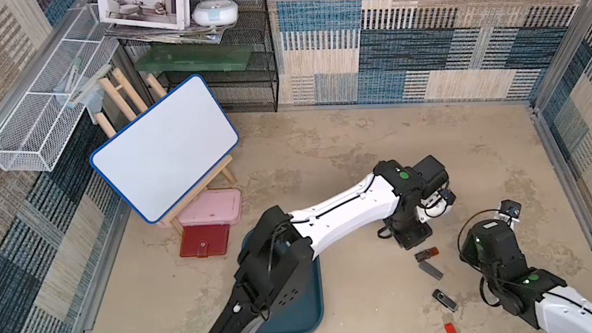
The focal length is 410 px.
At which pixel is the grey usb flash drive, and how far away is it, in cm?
(424, 265), 91.2 cm
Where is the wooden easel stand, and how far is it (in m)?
(124, 107), 0.828 m
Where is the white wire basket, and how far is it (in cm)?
(32, 141), 70.9 cm
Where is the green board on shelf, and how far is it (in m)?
(157, 58), 1.011 m
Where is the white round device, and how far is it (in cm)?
(215, 12), 88.6 cm
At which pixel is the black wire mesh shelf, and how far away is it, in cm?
(255, 90), 121.8 cm
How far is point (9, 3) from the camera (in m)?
0.725
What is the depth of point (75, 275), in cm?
89.4
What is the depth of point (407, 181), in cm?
66.0
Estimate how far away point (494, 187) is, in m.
1.063
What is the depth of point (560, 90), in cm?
116.6
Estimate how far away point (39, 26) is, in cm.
80.3
